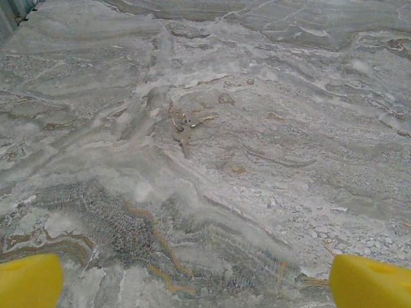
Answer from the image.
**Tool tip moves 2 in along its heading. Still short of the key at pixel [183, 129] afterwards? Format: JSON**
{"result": true}

